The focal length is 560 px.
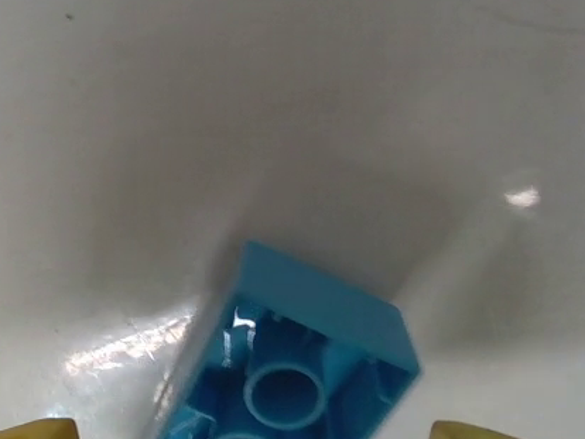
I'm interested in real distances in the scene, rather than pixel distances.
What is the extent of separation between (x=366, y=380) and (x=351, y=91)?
0.156 feet

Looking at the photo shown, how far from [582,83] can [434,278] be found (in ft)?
0.129

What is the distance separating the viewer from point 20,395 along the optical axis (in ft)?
0.374

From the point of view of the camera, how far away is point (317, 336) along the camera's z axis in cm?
9.1

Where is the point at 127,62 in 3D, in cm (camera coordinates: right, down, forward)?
(-2.7, -2.6, 9.0)

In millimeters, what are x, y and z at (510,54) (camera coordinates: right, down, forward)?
(34, -26, 90)

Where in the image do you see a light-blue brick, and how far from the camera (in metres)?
[286,419], 0.088 metres

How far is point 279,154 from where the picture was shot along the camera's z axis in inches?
3.77

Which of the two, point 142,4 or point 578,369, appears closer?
point 142,4

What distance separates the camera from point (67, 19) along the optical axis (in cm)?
8.8

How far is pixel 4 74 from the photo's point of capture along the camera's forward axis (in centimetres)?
9.1

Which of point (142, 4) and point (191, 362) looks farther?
point (191, 362)

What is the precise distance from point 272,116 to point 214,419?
54 millimetres

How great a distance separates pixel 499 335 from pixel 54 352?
0.291 feet

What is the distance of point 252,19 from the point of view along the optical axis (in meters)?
0.088

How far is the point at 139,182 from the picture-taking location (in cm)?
9.7

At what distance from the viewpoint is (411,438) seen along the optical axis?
0.117 meters
